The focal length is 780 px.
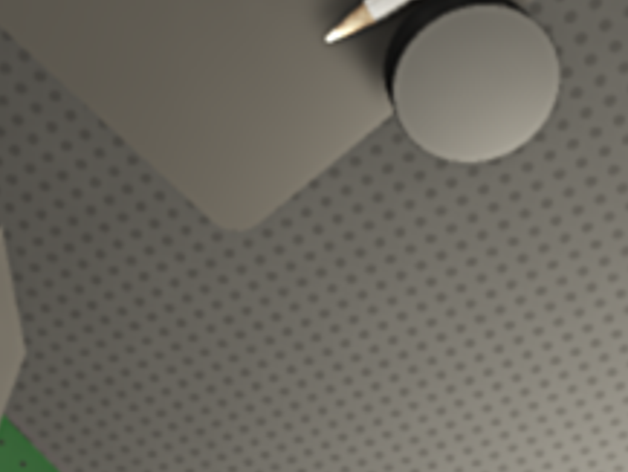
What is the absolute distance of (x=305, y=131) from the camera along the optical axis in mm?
311

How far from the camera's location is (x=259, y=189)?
32.3cm

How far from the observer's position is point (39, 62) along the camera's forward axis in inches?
11.48

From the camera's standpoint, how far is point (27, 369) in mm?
366

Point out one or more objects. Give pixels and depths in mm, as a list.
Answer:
- cylinder (470, 76): 277 mm
